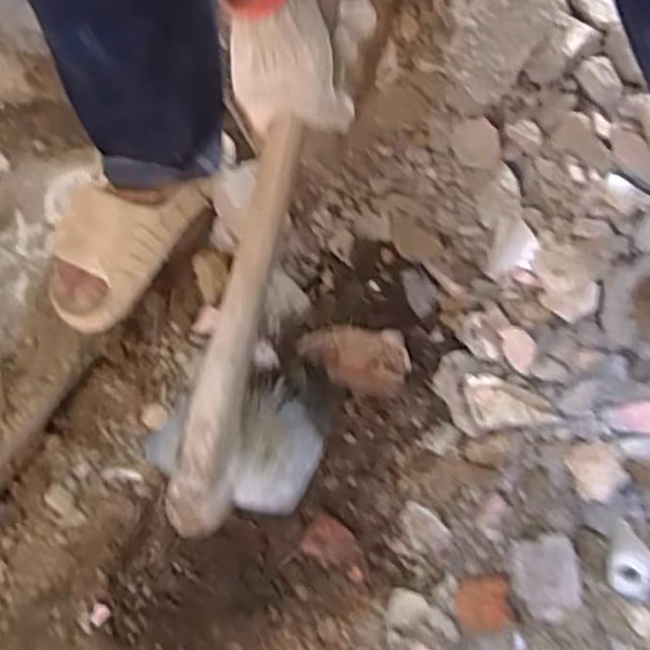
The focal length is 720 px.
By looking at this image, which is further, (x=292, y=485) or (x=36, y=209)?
(x=36, y=209)

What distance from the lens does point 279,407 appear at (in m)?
0.843

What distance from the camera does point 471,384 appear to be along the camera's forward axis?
80.1cm

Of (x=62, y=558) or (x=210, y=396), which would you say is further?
(x=62, y=558)

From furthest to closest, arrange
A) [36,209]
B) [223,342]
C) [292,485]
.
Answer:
[36,209] → [292,485] → [223,342]

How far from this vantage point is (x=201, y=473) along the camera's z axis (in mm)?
688

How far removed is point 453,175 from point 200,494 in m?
0.480

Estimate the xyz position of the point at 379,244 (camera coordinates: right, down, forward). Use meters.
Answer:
(0.069, -0.102, 0.895)

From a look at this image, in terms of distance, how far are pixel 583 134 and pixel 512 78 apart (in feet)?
0.346

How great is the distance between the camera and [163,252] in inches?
31.55

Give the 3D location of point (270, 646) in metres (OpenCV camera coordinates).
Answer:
(-0.060, 0.357, 0.811)

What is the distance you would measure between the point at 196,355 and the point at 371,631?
1.220 ft

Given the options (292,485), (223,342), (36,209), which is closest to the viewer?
(223,342)

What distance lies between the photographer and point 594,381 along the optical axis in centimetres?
79.7

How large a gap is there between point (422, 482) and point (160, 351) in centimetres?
35.1

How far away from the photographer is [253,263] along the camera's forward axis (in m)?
0.619

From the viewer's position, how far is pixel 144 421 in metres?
0.860

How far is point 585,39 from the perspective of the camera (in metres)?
0.806

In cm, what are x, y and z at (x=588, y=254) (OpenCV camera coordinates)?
(29.9, -8.0, 79.7)

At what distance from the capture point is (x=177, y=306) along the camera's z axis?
89.6 centimetres

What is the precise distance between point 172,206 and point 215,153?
3.10 inches

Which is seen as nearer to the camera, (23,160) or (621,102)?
(621,102)

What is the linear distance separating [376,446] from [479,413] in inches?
5.20
